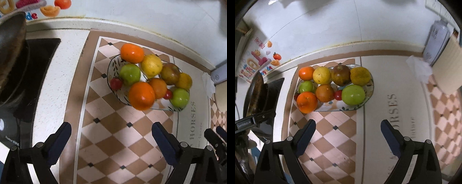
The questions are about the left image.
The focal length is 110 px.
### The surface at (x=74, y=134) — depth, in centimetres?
22 centimetres.

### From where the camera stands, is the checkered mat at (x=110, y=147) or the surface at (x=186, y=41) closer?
The checkered mat at (x=110, y=147) is closest.

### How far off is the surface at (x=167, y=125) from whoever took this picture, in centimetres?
Somewhere near 27 centimetres.

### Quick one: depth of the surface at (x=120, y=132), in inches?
Estimated at 10 inches.

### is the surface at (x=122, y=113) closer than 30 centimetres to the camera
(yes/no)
Yes

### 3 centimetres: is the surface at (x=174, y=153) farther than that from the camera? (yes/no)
Yes

